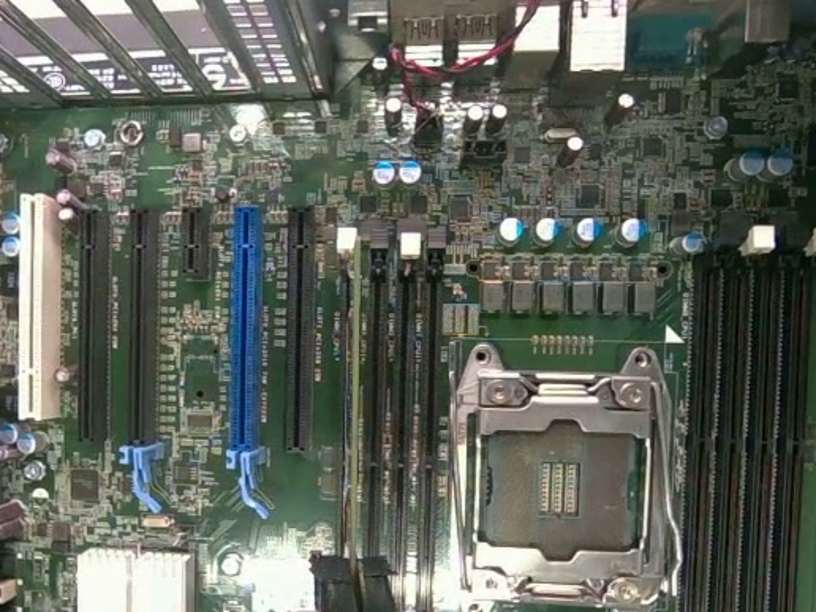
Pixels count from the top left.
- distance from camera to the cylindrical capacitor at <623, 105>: 8 inches
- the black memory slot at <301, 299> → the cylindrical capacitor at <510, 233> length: 3 inches
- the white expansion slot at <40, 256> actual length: 3 inches
